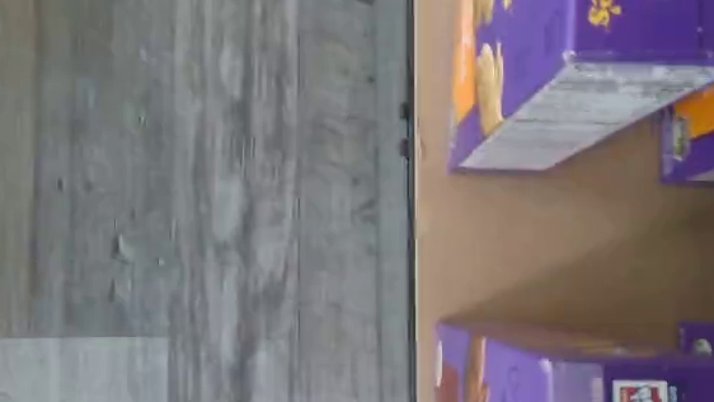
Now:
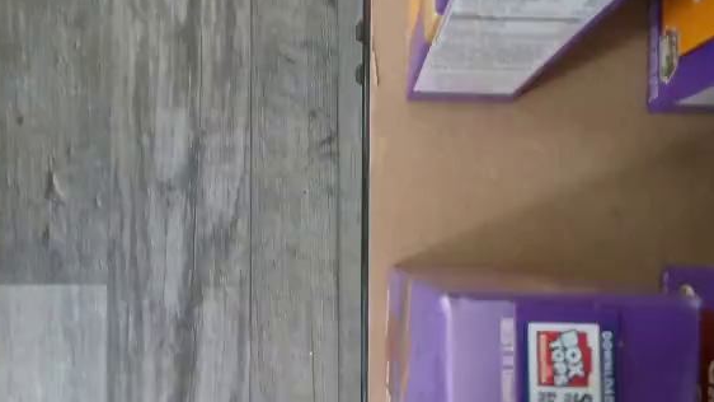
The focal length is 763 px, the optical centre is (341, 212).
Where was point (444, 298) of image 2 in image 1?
[544, 361]
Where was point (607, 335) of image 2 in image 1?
[673, 389]
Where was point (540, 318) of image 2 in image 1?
[622, 377]
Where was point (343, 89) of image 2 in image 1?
[383, 158]
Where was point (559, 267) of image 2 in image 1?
[587, 322]
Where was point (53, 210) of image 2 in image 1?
[119, 269]
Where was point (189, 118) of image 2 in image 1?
[243, 187]
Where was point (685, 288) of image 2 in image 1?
[701, 342]
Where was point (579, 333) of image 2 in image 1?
[652, 388]
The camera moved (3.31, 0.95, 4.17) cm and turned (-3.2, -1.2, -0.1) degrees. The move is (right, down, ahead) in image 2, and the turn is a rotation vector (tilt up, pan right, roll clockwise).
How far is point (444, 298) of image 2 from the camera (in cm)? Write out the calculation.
Match in image 1: (544, 361)
Lens distortion: small
Without the rotation = (544, 361) rotated by (3.2, 1.2, 0.1) degrees = (559, 318)
Shift in x = 559 - 444 = 115 px
Pixels from centre = 559 - 341 = 218 px
Depth = (focal length * move right - pixels from centre * move ahead) / shift = (763 * 3.31 - 218 * 4.17) / 115 = (2525.53 - 909.06) / 115 = 1616.47 / 115 = 14.1 cm
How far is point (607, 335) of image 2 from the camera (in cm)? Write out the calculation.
Match in image 1: (673, 389)
Lens distortion: small
Without the rotation = (673, 389) rotated by (3.2, 1.2, 0.1) degrees = (688, 347)
Shift in x = 688 - 607 = 81 px
Pixels from centre = 688 - 341 = 347 px
Depth = (focal length * move right - pixels from centre * move ahead) / shift = (763 * 3.31 - 347 * 4.17) / 81 = (2525.53 - 1446.99) / 81 = 1078.54 / 81 = 13.3 cm
